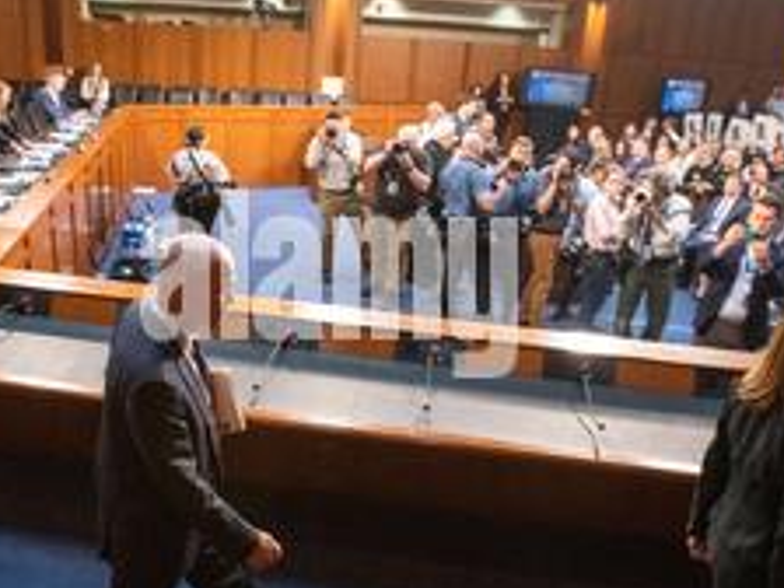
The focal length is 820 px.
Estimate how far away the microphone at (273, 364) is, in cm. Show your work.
Edges: (295, 330), (247, 402)
Actual span across the view ~ 42.7 cm
Span in the image = sqrt((295 - 247)**2 + (402 - 330)**2) = 87 px
Depth = focal length * actual span / span in the image = 820 * 42.7 / 87 = 402.5 cm
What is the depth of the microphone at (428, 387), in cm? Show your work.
Edges: (433, 342), (423, 422)
Actual span across the view ~ 37.1 cm
Span in the image = sqrt((433 - 423)**2 + (422 - 342)**2) = 81 px
Depth = focal length * actual span / span in the image = 820 * 37.1 / 81 = 375.6 cm
